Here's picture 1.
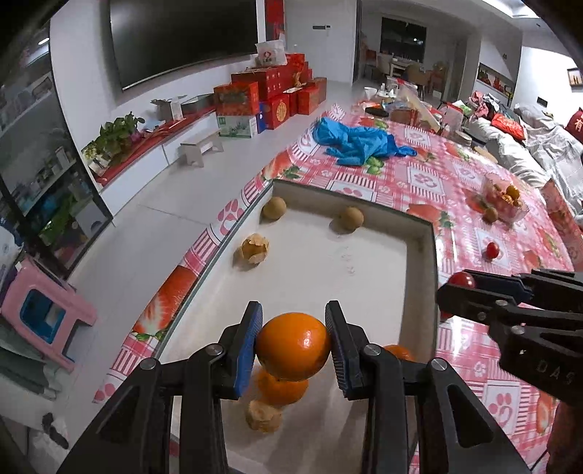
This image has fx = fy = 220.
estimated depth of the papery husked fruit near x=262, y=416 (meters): 0.123
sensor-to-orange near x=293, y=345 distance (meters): 0.087
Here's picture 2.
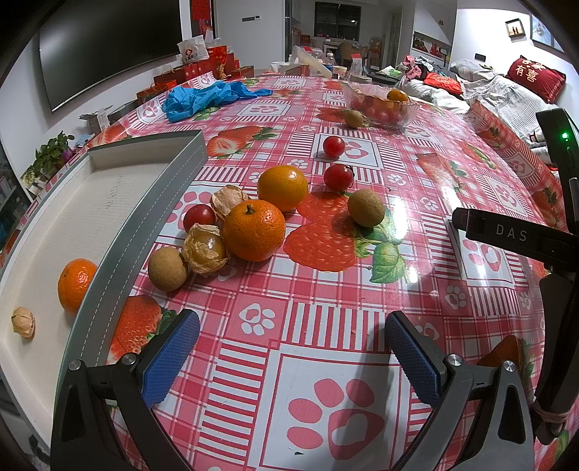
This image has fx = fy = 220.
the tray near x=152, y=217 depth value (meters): 0.137
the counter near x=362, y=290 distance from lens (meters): 0.124
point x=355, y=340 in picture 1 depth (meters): 0.086
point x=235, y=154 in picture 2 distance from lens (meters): 0.218
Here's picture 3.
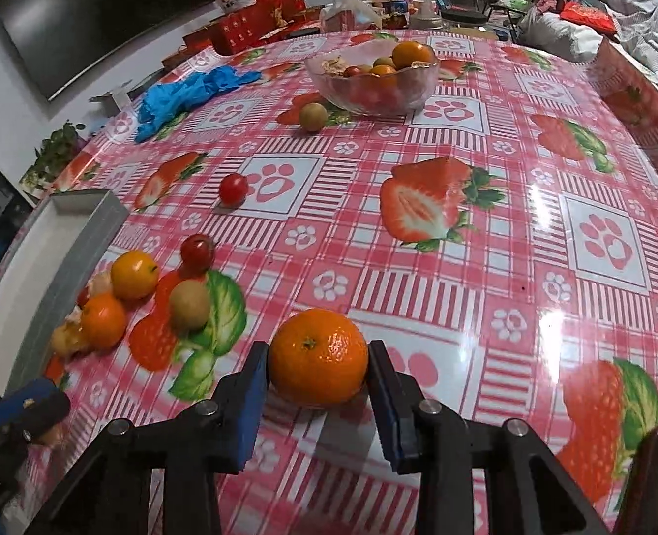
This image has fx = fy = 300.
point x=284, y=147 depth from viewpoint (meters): 0.247
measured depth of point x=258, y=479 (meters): 0.111
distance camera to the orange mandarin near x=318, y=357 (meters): 0.098
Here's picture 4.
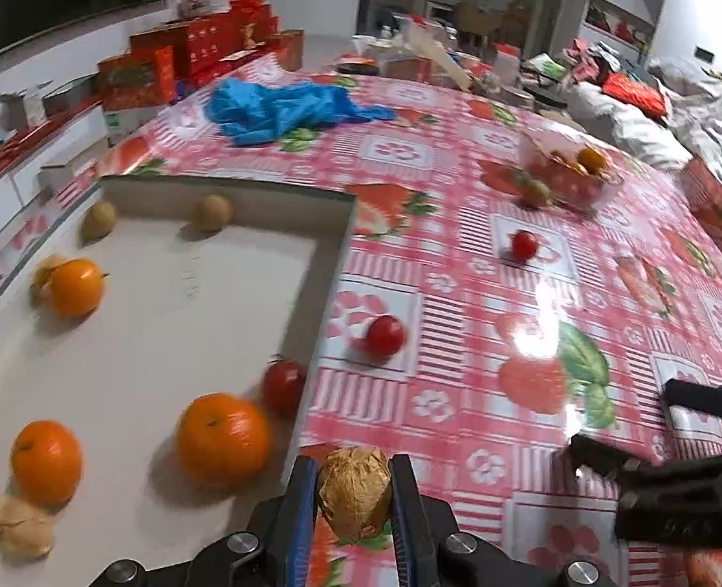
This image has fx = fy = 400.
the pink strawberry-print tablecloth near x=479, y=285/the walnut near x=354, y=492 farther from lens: pink strawberry-print tablecloth
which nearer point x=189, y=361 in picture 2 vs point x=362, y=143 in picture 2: point x=189, y=361 in picture 2
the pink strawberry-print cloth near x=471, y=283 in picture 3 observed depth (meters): 0.145
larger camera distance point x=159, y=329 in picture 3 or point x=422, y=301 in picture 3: point x=159, y=329 in picture 3
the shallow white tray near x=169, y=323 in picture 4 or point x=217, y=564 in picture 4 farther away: shallow white tray near x=169, y=323 in picture 4
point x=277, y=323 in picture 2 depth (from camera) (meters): 0.113
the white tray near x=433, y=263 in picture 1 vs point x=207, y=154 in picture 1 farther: point x=207, y=154 in picture 1
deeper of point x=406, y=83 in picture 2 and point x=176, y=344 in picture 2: point x=406, y=83 in picture 2
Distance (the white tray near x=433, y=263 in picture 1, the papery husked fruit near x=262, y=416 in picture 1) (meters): 0.210
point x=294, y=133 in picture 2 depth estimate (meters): 0.247
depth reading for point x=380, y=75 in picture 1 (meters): 3.730
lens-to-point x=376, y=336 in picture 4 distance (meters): 0.201
